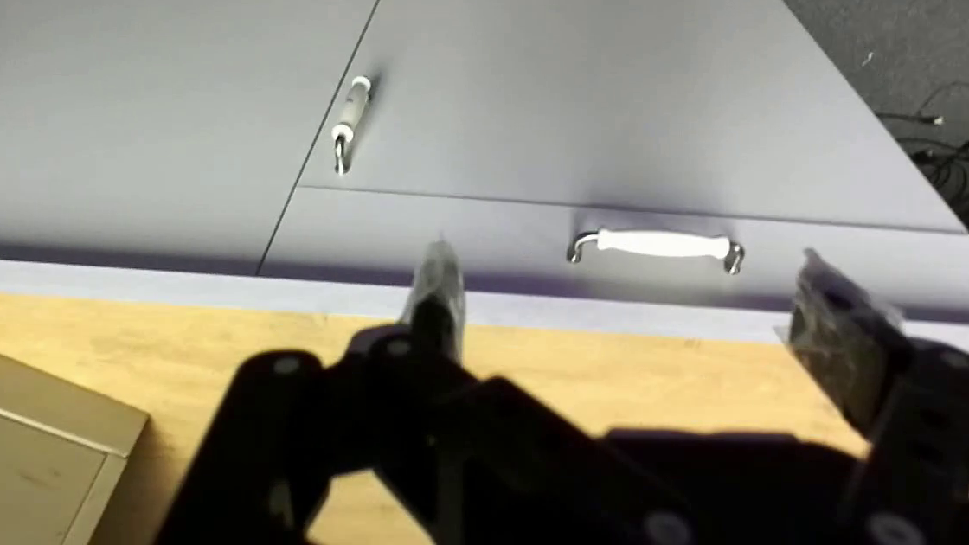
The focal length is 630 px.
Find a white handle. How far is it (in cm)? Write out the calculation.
Location: (664, 242)
Edge pixels: (571, 243), (743, 256)
Size in the image = sqrt((743 - 571)^2 + (256 - 243)^2) = 172 px
Real size ≈ 12.8 cm
Depth = focal length * real size / size in the image = 630 * 12.8 / 172 = 46.9 cm
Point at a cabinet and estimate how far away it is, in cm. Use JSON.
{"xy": [16, 468], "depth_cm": 40.7}
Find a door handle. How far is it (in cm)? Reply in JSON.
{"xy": [352, 113], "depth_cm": 55.1}
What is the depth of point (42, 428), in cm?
42.2
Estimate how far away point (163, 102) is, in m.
0.577
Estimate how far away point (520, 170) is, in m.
0.552
